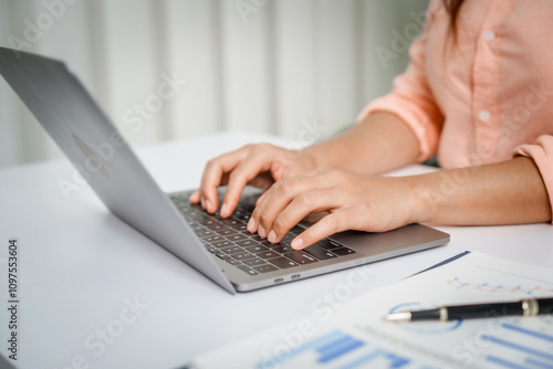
> Which is the closer of the two, the laptop keyboard or the point at (517, 76)?
the laptop keyboard
> Estimate how far from the lens the laptop key at (301, 257) is. Round it. Don't use digits.
thirty-four inches
> closer one? the point at (544, 210) / the point at (348, 143)
the point at (544, 210)
> The point at (421, 287) — depth? Round it. Don't use digits.
thirty-two inches
